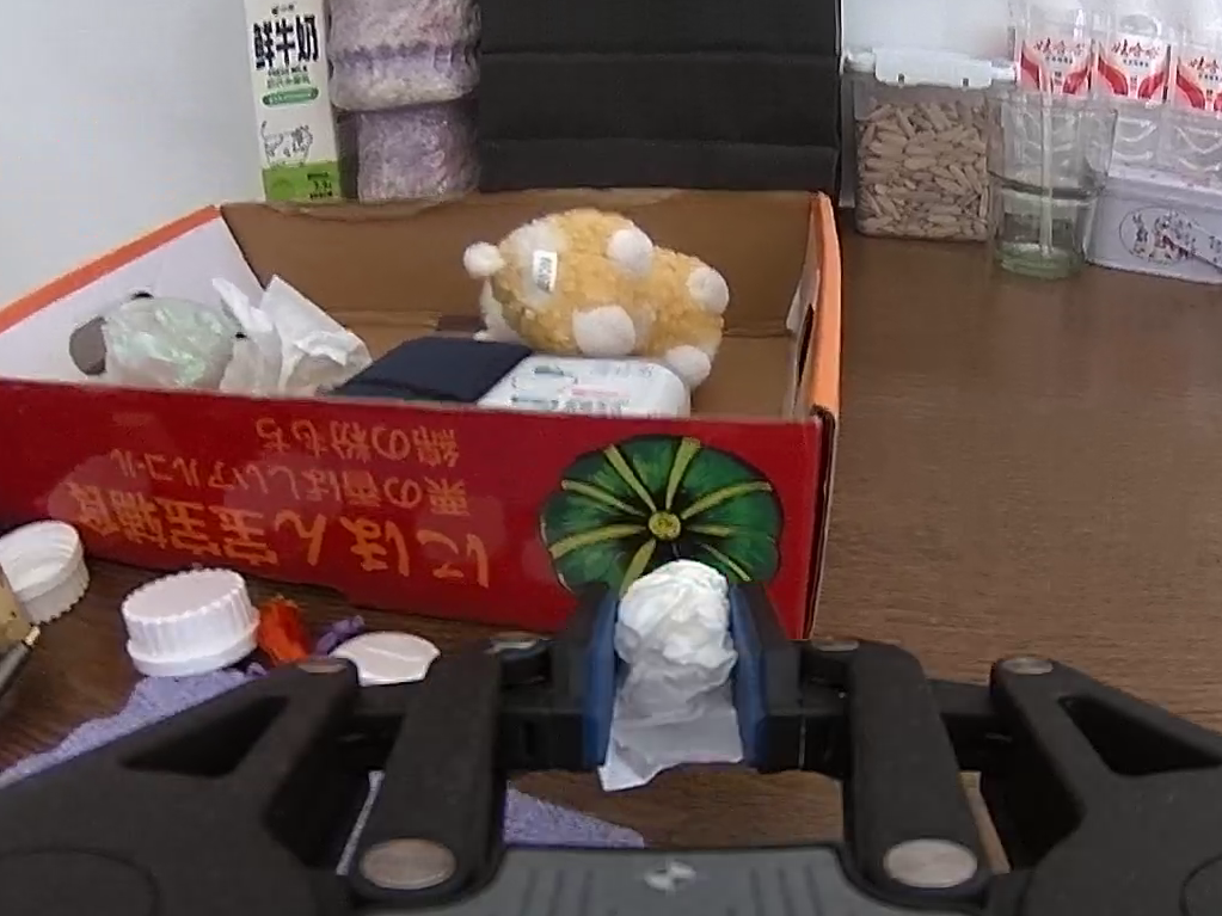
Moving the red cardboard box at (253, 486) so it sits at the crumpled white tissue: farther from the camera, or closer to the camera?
closer
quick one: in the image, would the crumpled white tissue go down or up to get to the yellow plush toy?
up
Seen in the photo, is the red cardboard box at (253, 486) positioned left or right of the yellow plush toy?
left
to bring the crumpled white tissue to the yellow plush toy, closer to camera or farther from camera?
farther
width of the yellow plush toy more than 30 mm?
Yes
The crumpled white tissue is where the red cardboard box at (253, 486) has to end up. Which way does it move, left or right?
right
